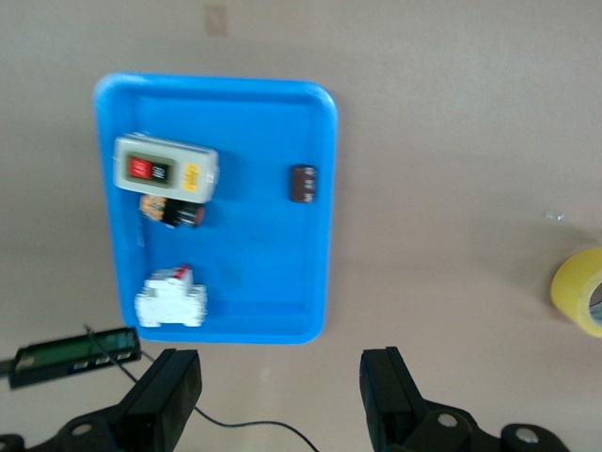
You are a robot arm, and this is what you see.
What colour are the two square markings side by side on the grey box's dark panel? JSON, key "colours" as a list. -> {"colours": ["red", "black"]}
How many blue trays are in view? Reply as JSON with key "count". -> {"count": 1}
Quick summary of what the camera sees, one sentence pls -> A blue tray holding a few electrical parts sits on a pale surface, with black gripper fingers at the bottom edge, a dark device and a cable at lower left, and a yellow roll on the right.
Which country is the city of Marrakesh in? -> Marrakesh is in Morocco.
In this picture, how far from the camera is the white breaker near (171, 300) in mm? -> Roughly 462 mm.
